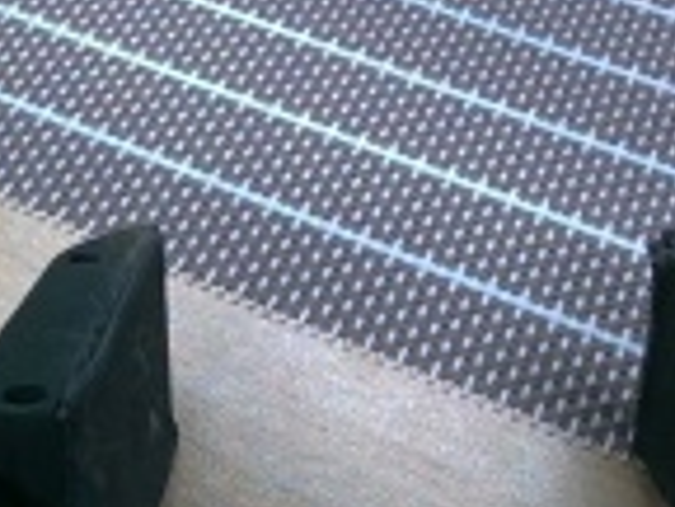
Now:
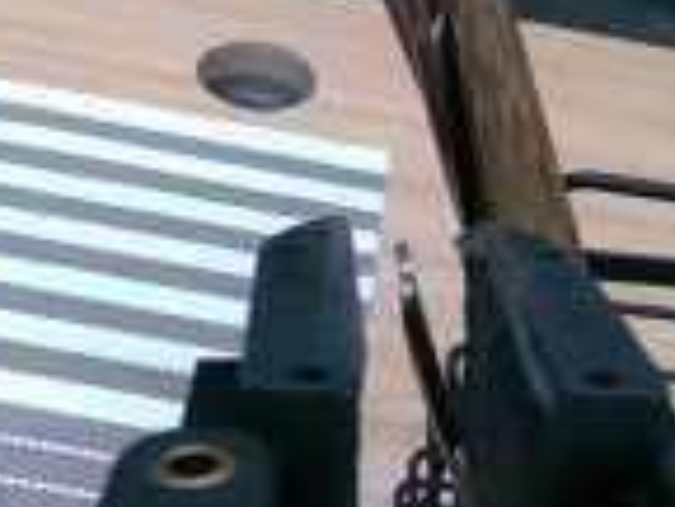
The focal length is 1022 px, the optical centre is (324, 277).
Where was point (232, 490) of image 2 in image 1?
on the gripper
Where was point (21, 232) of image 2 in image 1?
out of view
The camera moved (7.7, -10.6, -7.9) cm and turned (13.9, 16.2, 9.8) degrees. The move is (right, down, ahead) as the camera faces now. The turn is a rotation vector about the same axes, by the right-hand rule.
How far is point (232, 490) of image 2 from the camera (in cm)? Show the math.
In image 1: it moves with the camera, so can't triangulate
Estimated depth ≈ 6.9 cm
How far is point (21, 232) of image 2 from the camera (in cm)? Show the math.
In image 1: out of view, so can't triangulate
Estimated depth ≈ 34.1 cm
